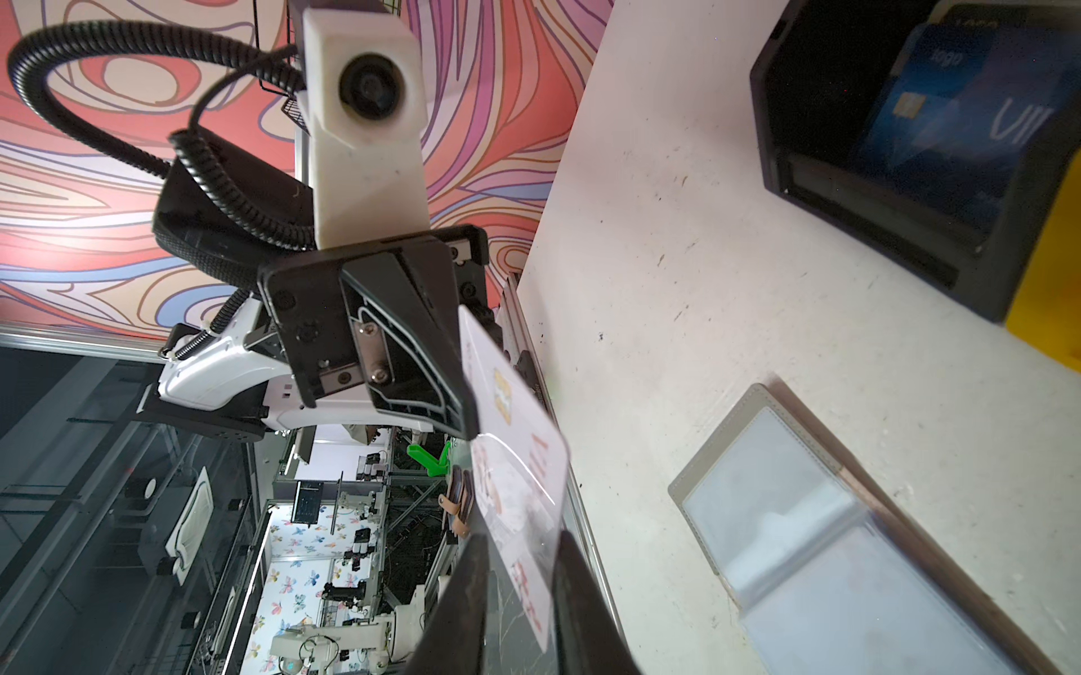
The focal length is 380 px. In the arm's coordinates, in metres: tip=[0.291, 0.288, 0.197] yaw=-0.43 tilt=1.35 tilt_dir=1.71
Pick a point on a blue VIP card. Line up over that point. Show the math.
Blue VIP card: pixel (947, 117)
Where the gripper would land: (532, 552)
Error right in the image ~ 0.080 m
Error up in the image ~ 0.147 m
Image right, in the arm's axes = (cos(yaw), sin(yaw)) = (cos(-0.43), sin(-0.43)) = (0.909, -0.417)
Image up, in the arm's axes = (-sin(yaw), cos(yaw)) = (0.417, 0.909)
Move = error right * image right + error up * image up = 0.080 * (0.909, -0.417) + 0.147 * (0.417, 0.909) = (0.134, 0.100) m
Goal = tip + move = (0.291, 0.288) + (0.134, 0.100) = (0.425, 0.388) m
Distance to move = sqrt(0.134**2 + 0.100**2) = 0.167 m
Already lined up (within 0.02 m)? 0.167 >= 0.02, so no
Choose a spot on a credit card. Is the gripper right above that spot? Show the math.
Credit card: pixel (521, 473)
Where the gripper would land: (532, 552)
Error right in the image ~ 0.011 m, ignoring height (the point only appears left of the landing spot because of the viewpoint)
Error up in the image ~ 0.016 m
Image right, in the arm's axes = (cos(yaw), sin(yaw)) = (cos(-0.43), sin(-0.43)) = (0.909, -0.417)
Image up, in the arm's axes = (-sin(yaw), cos(yaw)) = (0.417, 0.909)
Move = error right * image right + error up * image up = 0.011 * (0.909, -0.417) + 0.016 * (0.417, 0.909) = (0.017, 0.010) m
Goal = tip + move = (0.291, 0.288) + (0.017, 0.010) = (0.308, 0.298) m
Distance to move = sqrt(0.017**2 + 0.010**2) = 0.01972 m
Lined up (within 0.02 m)? 0.01972 < 0.02, so yes
